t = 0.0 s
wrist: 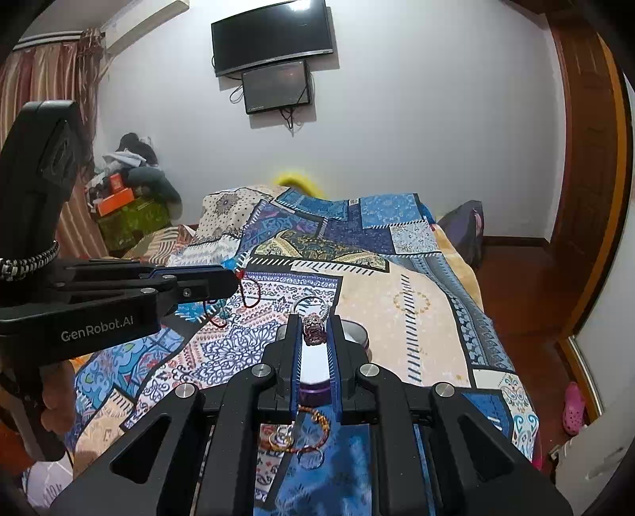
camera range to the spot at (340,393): 72 mm
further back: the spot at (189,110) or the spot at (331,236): The spot at (189,110)
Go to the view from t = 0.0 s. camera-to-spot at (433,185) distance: 1343 mm
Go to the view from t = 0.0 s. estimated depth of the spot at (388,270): 395 mm
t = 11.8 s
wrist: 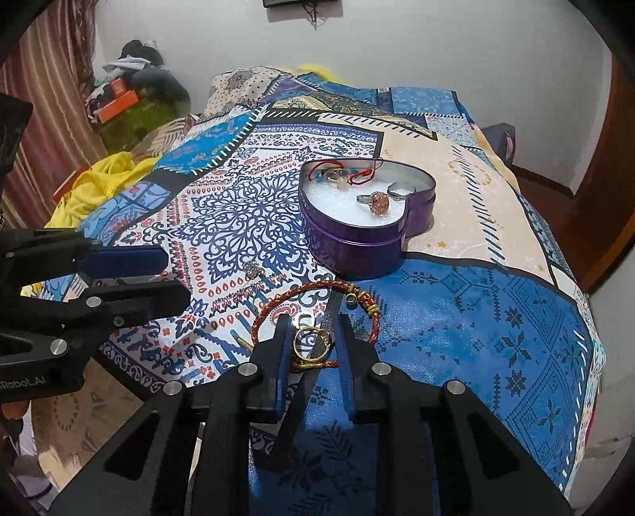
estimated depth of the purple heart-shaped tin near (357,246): 122 mm
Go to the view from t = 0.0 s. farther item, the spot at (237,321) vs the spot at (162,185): The spot at (162,185)
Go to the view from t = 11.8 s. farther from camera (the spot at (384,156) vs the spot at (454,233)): The spot at (384,156)
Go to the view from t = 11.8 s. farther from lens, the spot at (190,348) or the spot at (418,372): The spot at (190,348)
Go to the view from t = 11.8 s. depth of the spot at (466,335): 100 mm
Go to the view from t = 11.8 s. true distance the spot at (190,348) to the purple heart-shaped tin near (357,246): 104 mm
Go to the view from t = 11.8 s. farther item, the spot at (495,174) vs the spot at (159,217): The spot at (495,174)
